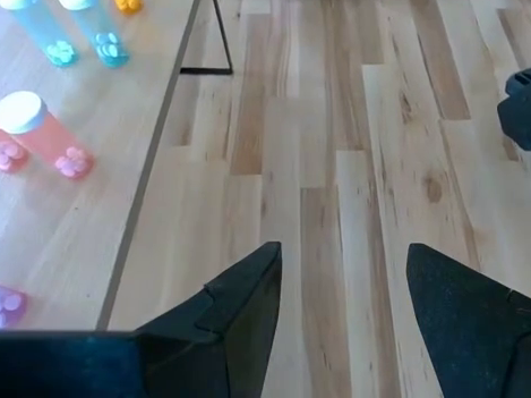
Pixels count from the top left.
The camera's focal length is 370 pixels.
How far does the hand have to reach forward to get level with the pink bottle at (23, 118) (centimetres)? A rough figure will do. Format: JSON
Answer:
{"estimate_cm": 11}
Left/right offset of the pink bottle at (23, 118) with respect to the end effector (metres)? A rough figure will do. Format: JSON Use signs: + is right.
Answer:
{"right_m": -0.18}
